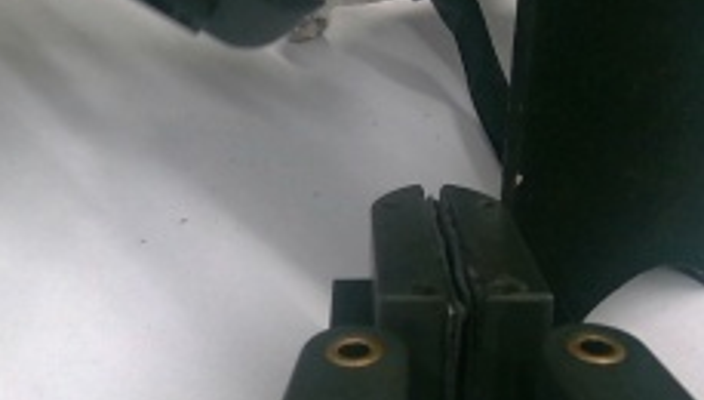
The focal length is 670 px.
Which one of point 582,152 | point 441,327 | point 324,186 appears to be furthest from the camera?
point 324,186

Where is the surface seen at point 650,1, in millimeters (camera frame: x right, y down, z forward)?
(54, -36, 118)

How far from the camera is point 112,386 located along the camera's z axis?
0.12 m

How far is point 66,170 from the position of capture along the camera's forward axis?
155 mm

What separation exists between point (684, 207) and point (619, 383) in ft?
0.27

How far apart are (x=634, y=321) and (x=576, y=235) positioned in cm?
3.7

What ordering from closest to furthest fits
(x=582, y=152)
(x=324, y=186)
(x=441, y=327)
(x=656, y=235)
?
(x=441, y=327), (x=582, y=152), (x=656, y=235), (x=324, y=186)

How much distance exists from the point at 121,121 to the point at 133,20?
3.7cm

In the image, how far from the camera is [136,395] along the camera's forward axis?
0.409 feet

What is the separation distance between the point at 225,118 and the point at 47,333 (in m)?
0.06

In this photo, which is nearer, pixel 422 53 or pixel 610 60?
pixel 610 60

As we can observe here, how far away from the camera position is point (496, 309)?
0.07 metres

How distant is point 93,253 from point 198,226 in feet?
0.07

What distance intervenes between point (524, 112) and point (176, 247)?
79mm

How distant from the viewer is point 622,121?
0.12 meters

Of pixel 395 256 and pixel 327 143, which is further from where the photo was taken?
pixel 327 143

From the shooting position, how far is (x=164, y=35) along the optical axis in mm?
182

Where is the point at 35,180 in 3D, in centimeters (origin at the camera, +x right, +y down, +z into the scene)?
(-7.1, -0.4, 15.3)

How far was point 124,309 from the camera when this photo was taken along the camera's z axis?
0.442 ft

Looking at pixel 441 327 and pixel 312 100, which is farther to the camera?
pixel 312 100

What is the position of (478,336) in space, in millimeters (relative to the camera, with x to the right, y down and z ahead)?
(14, 15, 72)

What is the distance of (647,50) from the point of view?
0.12m

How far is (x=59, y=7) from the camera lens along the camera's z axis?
0.19 meters
